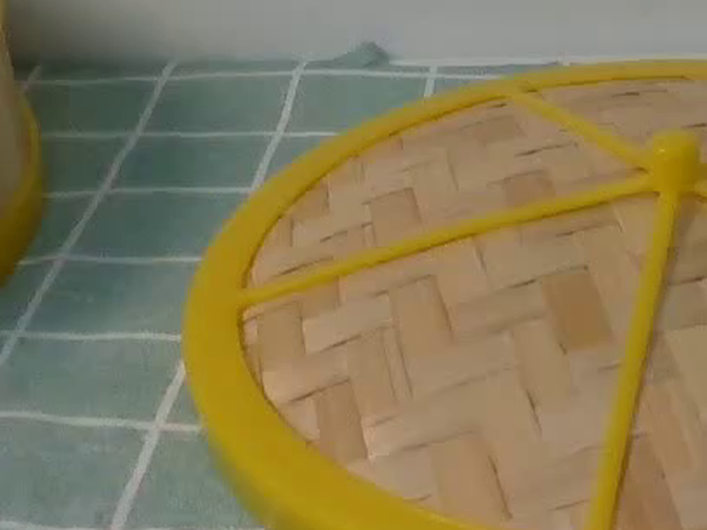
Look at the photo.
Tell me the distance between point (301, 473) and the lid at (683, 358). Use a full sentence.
The actual distance between point (301, 473) and the lid at (683, 358) is close to 8.6 centimeters.
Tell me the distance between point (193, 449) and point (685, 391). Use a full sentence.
The actual distance between point (193, 449) and point (685, 391) is close to 11.7 centimeters.
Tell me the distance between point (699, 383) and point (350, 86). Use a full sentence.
The actual distance between point (699, 383) and point (350, 86) is close to 23.3 centimeters.
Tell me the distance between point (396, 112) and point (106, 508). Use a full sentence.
The actual distance between point (396, 112) and point (106, 508) is close to 16.3 centimeters.
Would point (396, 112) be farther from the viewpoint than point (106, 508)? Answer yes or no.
Yes.
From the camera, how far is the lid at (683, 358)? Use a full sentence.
In this image, the depth of the lid at (683, 358) is roughly 33.8 centimeters.
